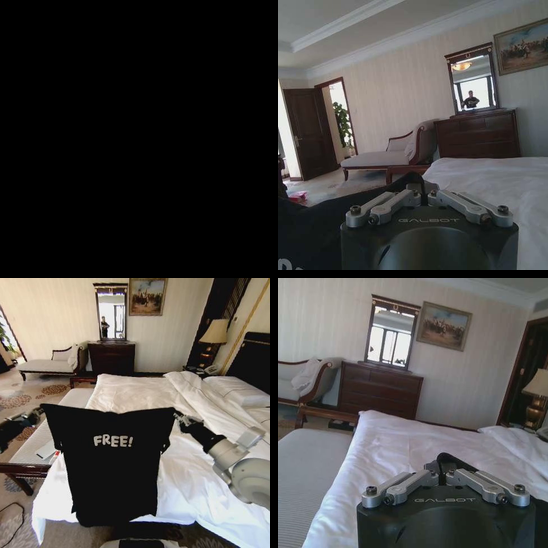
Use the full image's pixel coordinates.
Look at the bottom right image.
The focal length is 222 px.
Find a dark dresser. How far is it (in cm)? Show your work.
Pixel: (381, 393)
Endpoints: (340, 386), (419, 396)
Size in the image = sqrt((419 - 340)^2 + (396 - 386)^2) = 80 px
True size ≈ 113.3 cm
Depth = focal length * true size / size in the image = 222 * 113.3 / 80 = 314.4 cm
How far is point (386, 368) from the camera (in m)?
3.24
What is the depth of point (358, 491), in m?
0.81
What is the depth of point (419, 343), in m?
3.56
